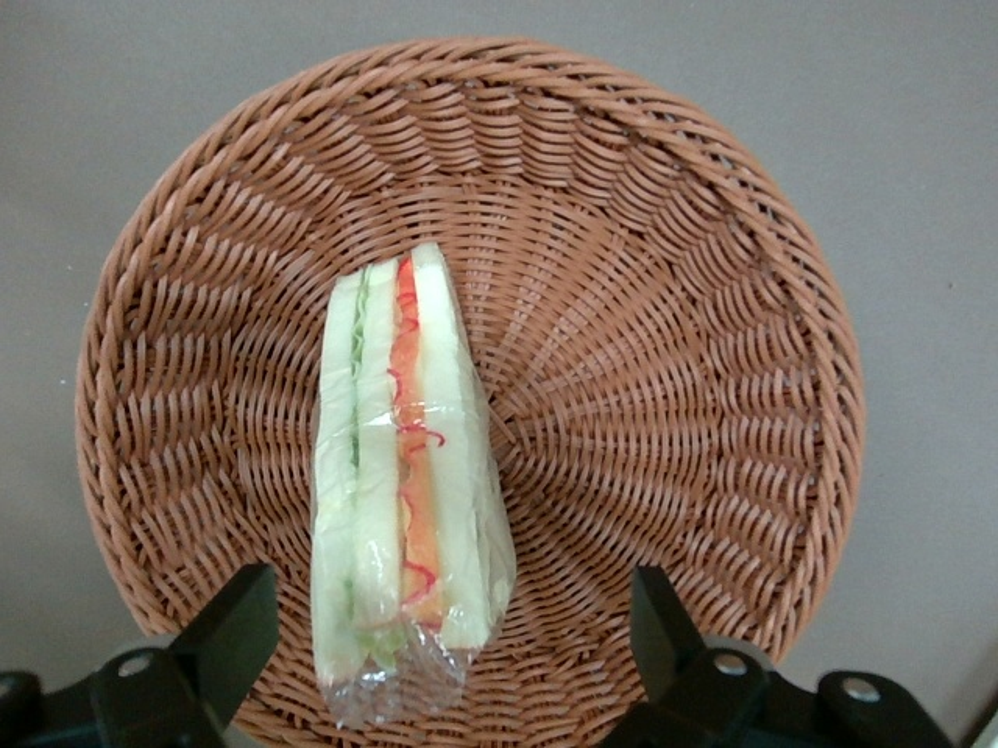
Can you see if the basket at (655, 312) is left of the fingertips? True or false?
false
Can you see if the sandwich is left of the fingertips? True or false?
true
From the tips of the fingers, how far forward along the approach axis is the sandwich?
0.5in
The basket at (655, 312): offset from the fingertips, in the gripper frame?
3.0in to the right / 2.6in up / 4.0in forward
